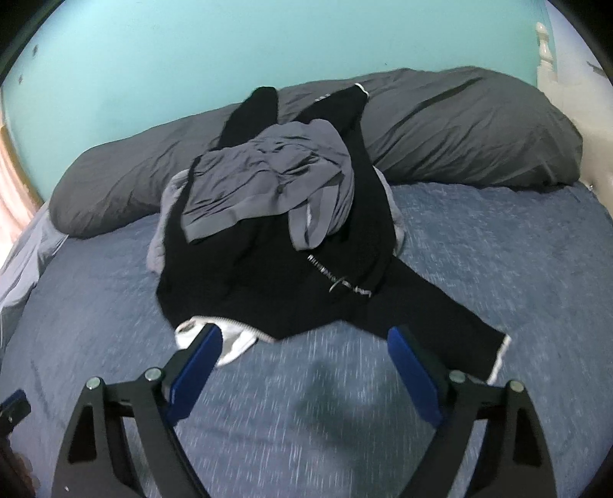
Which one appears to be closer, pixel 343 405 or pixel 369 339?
pixel 343 405

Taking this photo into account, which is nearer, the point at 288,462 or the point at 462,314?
the point at 288,462

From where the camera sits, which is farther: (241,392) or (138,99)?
(138,99)

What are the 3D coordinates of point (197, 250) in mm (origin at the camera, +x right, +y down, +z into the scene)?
(-144, -18, 294)

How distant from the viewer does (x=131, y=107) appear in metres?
0.530

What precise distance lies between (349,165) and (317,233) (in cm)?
10.6

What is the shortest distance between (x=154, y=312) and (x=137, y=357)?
3.14 inches

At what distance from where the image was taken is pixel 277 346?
26.0cm

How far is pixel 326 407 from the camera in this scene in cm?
20.5

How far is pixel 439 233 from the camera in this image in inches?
12.93

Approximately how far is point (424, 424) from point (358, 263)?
0.200 meters

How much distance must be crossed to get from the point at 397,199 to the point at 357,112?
0.178 metres

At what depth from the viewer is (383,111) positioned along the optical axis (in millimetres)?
353

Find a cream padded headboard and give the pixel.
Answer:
(598, 153)

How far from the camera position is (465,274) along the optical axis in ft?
0.895

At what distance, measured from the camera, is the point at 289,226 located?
295 millimetres

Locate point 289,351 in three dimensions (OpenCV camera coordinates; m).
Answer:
(-0.018, 0.099, 0.254)

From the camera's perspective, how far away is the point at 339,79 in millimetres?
450
